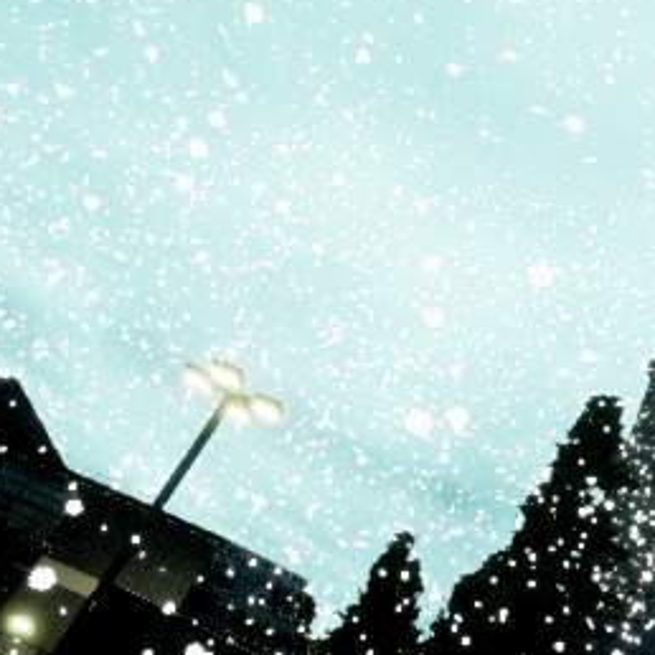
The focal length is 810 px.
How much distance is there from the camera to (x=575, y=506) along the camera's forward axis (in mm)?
28485

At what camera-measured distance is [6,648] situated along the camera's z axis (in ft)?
71.8

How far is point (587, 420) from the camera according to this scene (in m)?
28.7

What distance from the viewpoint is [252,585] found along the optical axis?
27.6 metres

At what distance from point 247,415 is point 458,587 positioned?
13.6 metres

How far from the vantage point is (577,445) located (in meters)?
28.5

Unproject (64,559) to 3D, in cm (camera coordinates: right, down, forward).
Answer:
(-651, 617, 2289)

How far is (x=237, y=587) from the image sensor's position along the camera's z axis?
2615 centimetres

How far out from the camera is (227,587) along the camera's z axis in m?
25.2

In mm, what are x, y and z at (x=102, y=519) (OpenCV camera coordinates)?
(-5706, 5259, 23427)

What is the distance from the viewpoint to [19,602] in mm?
22364

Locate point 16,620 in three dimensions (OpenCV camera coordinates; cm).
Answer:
(-737, 738, 2194)

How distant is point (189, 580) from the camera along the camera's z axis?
2232cm
